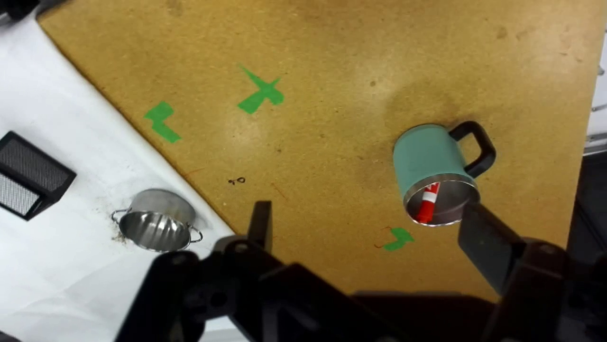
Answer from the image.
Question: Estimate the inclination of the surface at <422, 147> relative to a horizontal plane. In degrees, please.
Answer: roughly 90 degrees

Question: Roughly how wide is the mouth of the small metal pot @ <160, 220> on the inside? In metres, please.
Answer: roughly 0.104m

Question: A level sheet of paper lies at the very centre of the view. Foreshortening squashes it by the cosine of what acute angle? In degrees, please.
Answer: roughly 43 degrees

